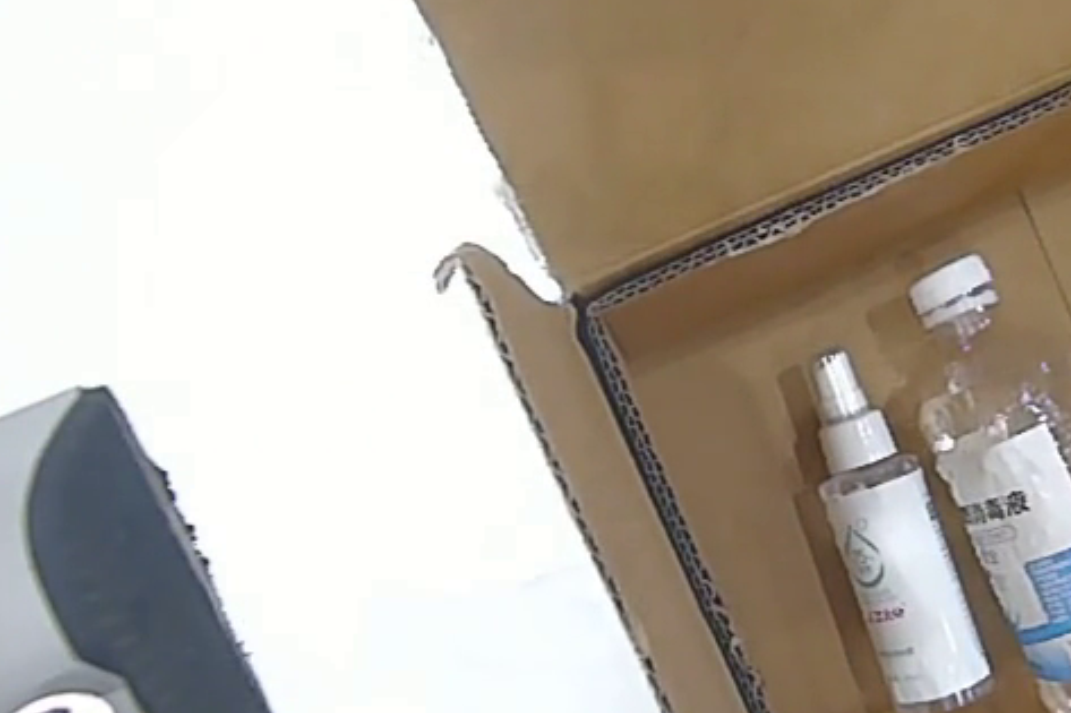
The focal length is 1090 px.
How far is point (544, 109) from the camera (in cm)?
23.5
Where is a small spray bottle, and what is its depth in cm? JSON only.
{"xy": [900, 557], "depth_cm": 39.9}
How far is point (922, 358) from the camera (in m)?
0.44
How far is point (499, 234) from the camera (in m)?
0.44
